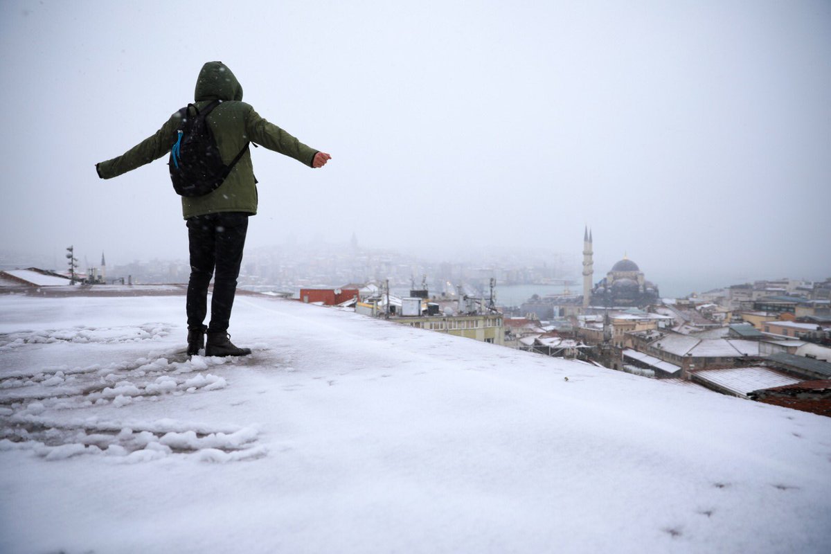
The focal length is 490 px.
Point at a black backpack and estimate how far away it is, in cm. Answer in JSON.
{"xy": [198, 155], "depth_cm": 265.4}
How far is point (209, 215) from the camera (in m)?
2.78
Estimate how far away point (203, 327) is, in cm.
288.9
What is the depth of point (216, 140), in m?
2.71
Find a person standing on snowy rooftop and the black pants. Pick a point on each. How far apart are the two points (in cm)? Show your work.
Person standing on snowy rooftop: at (220, 203), depth ≈ 273.3 cm
Black pants: at (219, 257), depth ≈ 283.1 cm
Gap across the image ≈ 30.3 cm
Depth gap = 283.1 - 273.3 = 9.8 cm
Total distance = sqrt(gap across the image^2 + depth gap^2) = sqrt(30.3^2 + 9.8^2) = 31.8 cm
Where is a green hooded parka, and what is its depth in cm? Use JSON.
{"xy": [228, 143], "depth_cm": 274.0}
